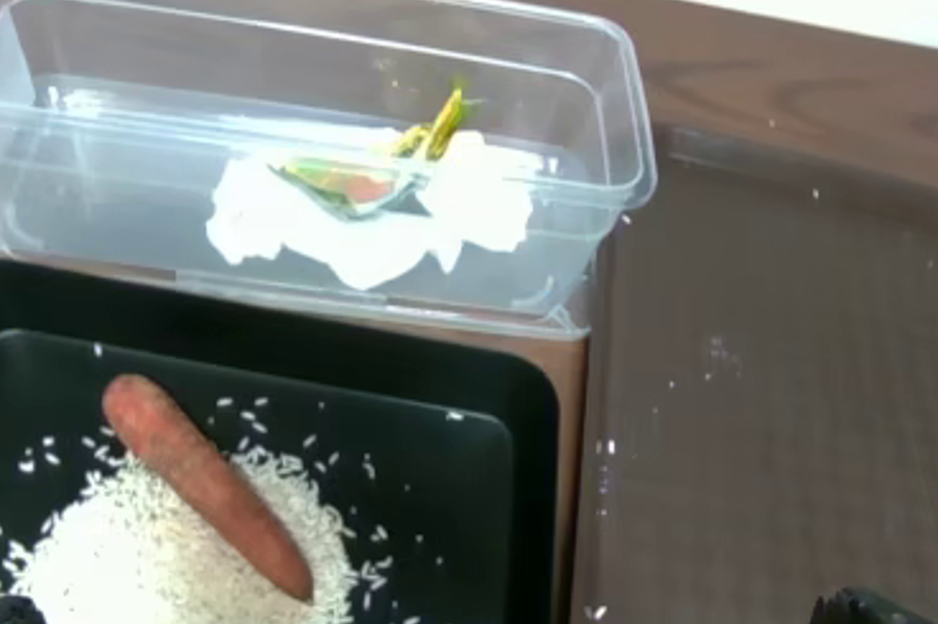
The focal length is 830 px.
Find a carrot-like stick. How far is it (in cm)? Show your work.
Location: (156, 431)
Opposite edges: (110, 383), (312, 585)
Apparent size = √((312 - 110)² + (585 - 383)²) = 286 px
Physical size ≈ 11.9 cm
Distance = focal length · physical size / apparent size = 830 · 11.9 / 286 = 34.5 cm
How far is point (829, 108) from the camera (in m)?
0.59
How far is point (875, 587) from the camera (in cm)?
37.5
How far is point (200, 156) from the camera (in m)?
0.34
